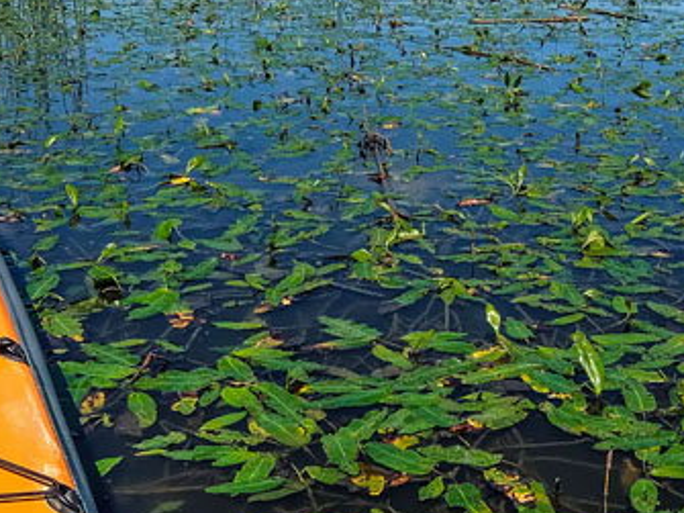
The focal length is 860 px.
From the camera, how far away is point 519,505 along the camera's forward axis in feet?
5.85

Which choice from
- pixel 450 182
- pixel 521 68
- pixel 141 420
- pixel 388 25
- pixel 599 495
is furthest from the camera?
pixel 388 25

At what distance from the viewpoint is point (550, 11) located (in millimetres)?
7254

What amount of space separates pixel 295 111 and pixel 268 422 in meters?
2.87

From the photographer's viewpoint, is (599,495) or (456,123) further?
(456,123)

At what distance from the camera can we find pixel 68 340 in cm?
261

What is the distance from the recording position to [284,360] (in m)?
2.38

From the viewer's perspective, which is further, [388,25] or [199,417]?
[388,25]

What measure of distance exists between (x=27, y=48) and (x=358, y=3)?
2738mm

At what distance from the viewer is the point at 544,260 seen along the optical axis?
9.42 ft

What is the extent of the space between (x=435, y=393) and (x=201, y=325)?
798 millimetres

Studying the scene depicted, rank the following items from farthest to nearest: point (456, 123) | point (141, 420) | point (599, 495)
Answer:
1. point (456, 123)
2. point (141, 420)
3. point (599, 495)

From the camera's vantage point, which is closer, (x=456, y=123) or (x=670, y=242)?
(x=670, y=242)

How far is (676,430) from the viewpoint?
1.95 meters

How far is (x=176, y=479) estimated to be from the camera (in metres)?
2.01

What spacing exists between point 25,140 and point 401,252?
2.28 m

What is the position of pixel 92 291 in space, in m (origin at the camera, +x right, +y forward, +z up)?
(-0.75, 2.90, -0.11)

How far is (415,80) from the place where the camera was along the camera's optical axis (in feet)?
17.1

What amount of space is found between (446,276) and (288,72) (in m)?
3.06

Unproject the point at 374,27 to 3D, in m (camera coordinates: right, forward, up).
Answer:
(0.27, 6.72, 1.73)

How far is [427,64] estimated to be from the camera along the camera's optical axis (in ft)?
18.3

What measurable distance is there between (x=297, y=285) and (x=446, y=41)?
12.6 ft

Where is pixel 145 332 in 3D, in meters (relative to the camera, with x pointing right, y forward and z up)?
(-0.54, 2.64, -0.22)
